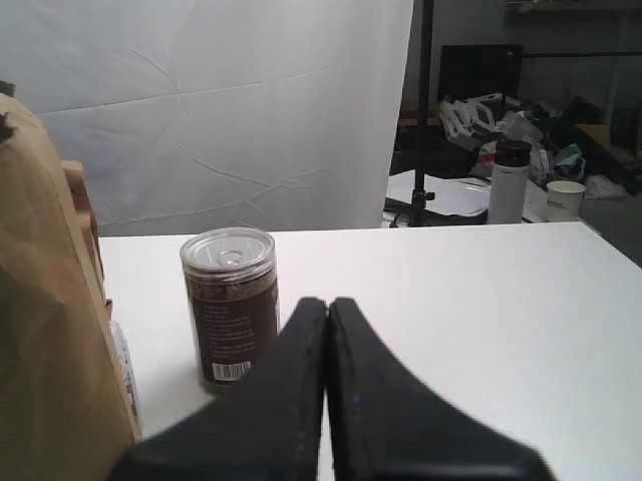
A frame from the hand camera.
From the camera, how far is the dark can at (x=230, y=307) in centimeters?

37.4

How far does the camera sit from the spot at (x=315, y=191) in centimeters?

108.0

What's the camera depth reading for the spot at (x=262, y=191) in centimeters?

107.9

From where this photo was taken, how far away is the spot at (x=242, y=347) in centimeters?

39.0

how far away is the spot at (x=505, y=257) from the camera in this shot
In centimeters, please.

63.0

